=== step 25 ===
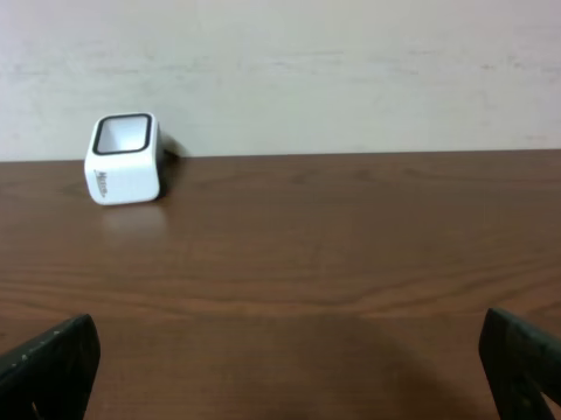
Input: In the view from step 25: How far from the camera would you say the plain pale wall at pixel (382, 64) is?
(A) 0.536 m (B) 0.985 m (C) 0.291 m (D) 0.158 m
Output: A
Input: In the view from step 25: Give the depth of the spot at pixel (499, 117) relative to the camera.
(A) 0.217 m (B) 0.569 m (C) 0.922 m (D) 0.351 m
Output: B
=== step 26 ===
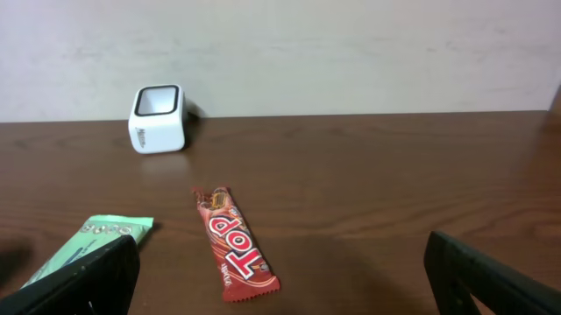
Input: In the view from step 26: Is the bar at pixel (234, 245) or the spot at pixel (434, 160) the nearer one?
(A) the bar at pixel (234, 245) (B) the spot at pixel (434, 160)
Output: A
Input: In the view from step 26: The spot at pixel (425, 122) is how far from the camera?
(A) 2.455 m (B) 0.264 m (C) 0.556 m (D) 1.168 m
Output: C
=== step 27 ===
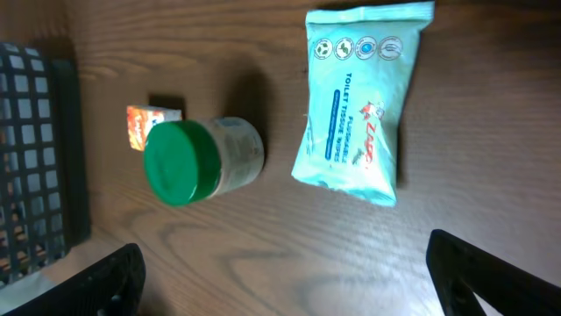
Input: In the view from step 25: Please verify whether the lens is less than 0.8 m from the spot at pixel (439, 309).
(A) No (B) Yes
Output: B
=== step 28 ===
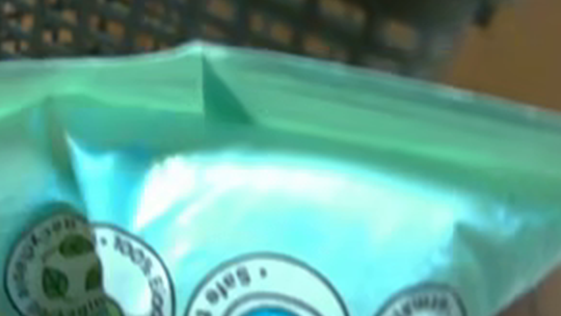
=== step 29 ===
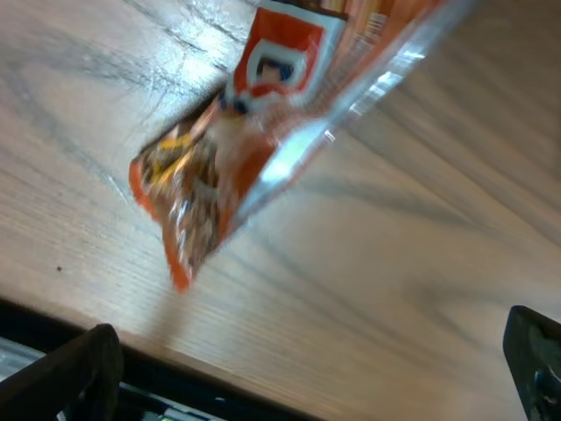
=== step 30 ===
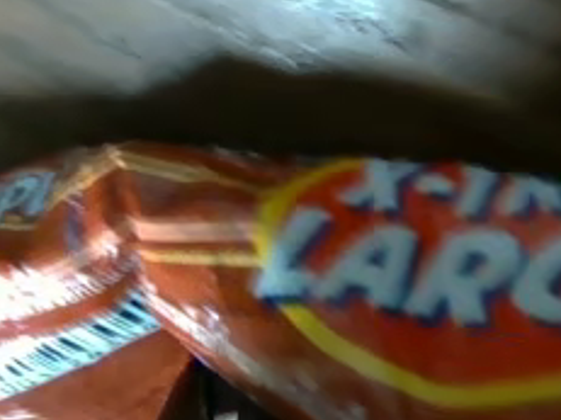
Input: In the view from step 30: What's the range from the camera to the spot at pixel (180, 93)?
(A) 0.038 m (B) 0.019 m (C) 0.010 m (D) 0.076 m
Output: D
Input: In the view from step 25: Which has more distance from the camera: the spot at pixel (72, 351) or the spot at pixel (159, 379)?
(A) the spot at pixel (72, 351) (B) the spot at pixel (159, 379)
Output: B
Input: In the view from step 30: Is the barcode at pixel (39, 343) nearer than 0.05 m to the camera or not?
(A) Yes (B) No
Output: B
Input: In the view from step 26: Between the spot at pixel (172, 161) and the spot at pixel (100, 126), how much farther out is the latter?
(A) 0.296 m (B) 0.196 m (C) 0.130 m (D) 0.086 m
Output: C
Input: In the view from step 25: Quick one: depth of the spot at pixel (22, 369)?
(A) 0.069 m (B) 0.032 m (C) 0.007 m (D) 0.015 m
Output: A
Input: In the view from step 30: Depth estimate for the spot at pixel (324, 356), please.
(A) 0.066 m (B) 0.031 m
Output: A
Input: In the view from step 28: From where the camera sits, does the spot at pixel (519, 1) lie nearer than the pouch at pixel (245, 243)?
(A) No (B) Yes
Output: A
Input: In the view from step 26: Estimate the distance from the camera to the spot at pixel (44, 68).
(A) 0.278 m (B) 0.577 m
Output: B
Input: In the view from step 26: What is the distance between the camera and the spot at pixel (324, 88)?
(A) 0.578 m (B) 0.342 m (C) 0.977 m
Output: A
